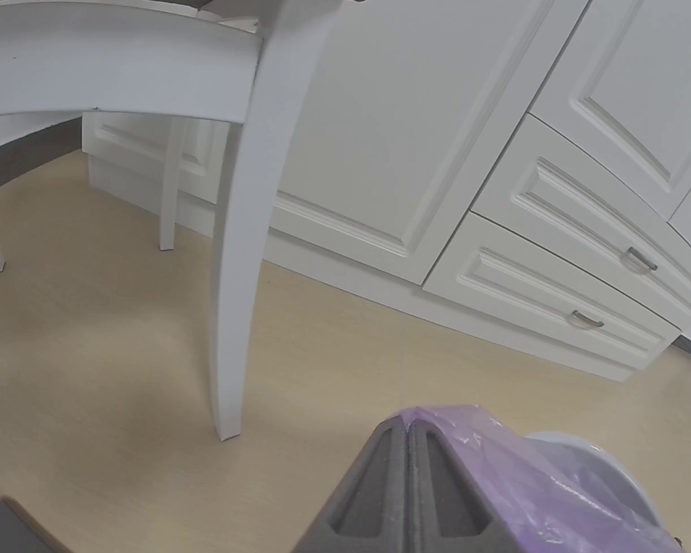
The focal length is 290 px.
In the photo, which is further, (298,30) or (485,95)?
(485,95)

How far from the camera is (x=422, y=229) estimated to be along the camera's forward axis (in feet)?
1.606

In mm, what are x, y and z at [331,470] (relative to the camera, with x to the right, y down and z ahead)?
(-26, 241, 332)

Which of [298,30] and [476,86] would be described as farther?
[476,86]

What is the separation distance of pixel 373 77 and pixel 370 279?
0.357 m

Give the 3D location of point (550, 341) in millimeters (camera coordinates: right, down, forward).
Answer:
(490, 163, 590)

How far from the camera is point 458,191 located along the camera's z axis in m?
0.439

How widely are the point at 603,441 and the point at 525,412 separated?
0.253 m

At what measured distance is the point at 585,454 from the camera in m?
0.147

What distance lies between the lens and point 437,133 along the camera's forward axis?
39.4 centimetres

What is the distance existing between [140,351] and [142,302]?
0.094 m

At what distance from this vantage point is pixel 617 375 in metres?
0.626

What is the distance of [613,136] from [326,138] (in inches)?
18.47

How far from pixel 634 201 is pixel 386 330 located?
53.9 centimetres

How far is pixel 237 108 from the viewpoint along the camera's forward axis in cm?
11.5

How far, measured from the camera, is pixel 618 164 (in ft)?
1.108

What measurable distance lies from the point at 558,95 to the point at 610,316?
52.0cm

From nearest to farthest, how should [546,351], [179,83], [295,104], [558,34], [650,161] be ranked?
[179,83]
[295,104]
[558,34]
[650,161]
[546,351]

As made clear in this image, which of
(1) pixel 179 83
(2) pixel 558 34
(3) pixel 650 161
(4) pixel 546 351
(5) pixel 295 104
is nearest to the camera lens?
(1) pixel 179 83

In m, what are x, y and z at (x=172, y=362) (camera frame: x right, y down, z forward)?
(-0.239, 0.115, 0.375)

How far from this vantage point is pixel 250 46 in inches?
3.94

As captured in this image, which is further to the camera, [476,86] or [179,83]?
[476,86]

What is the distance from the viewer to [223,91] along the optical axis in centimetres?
10.8
